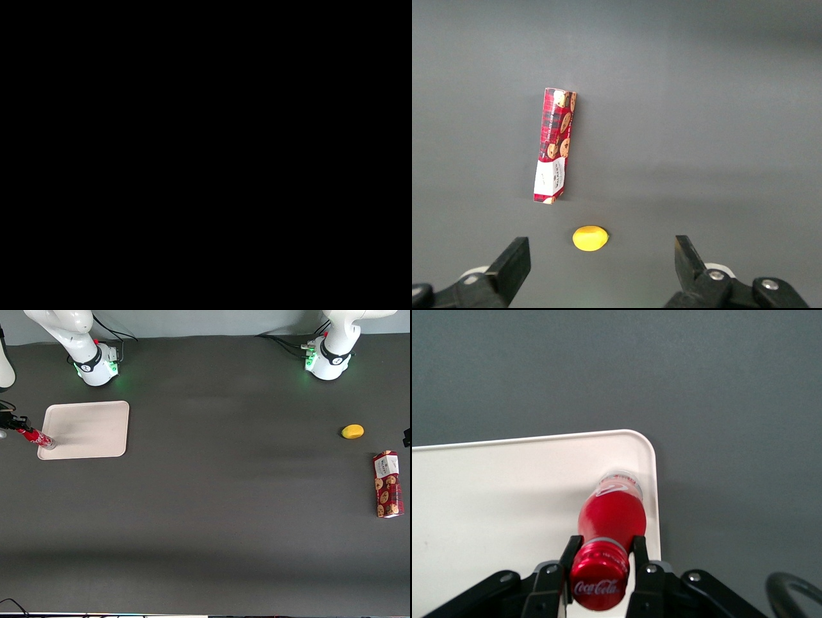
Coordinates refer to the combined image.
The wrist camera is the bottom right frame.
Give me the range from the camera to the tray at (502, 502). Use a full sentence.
From the lens, the tray at (502, 502) is about 304 mm away.
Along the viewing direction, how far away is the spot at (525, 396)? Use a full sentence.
The spot at (525, 396) appears at a camera distance of 279 mm.
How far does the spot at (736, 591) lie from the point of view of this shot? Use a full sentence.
The distance between the lens and the spot at (736, 591) is 322 mm.
